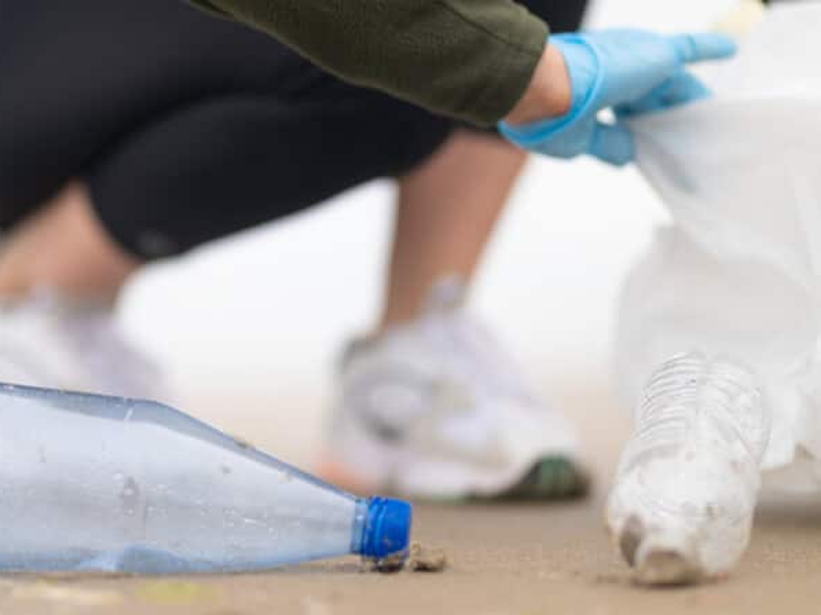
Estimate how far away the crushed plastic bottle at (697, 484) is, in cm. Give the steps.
Opposite edges: (709, 359), (664, 584)
Physical size: about 11.0 cm
Size in pixels = sqrt((709 - 664)^2 + (584 - 359)^2) = 229 px
Focal length: about 5540 px
Depth = focal length * physical size / size in pixels = 5540 * 11.0 / 229 = 266.1 cm
